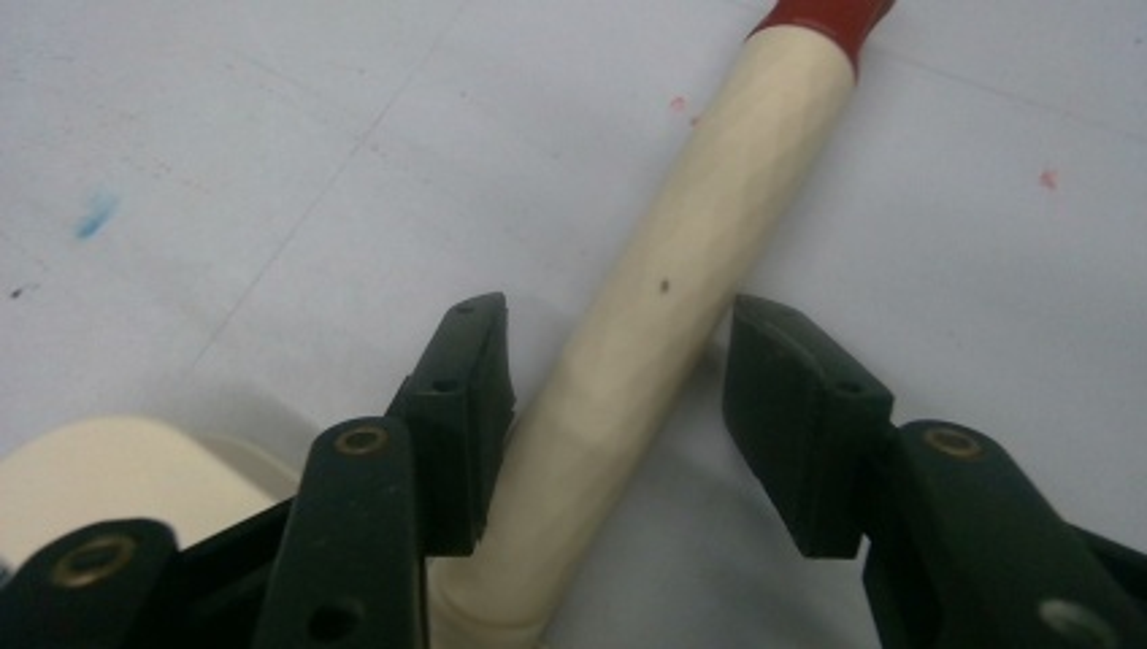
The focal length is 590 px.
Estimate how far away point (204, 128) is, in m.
0.142
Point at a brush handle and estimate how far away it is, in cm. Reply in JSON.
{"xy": [599, 409], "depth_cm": 10.2}
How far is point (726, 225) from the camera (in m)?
0.108
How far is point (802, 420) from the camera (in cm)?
7.4
